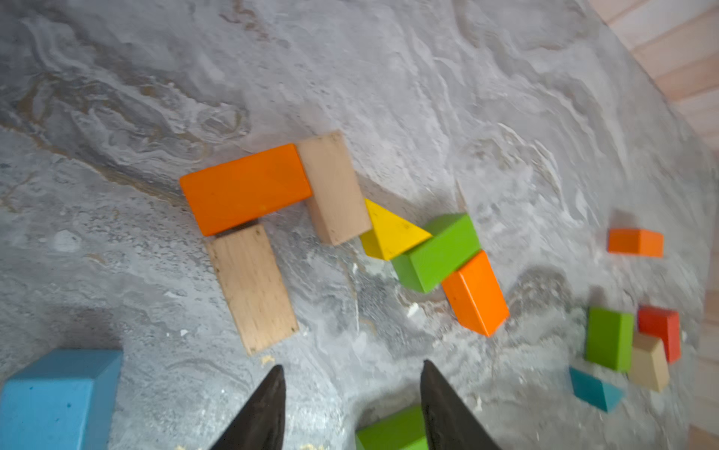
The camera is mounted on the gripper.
### Estimate how much forward motion is left before the fingertips draw even with the long orange brick at 245,187.
Around 6.2 cm

### Would you say the teal wedge at 595,389 is less than 60 cm from the gripper's fingertips? Write 1 for yes and 0 for no.
1

### Compute the x-y correction (gripper frame, no approach) needed to point the gripper at the yellow wedge at 389,230.
2.3 cm to the right; 1.5 cm up

### Distance from the jaw tips to the yellow wedge at 389,230 along the approach axis?
Around 8.1 cm

### On the wrist camera, does the arm need to shift up or down to be pointed dead at the long orange brick at 245,187?
Up

### Side of the long orange brick at 245,187 with respect to the end effector: left or right?
Left

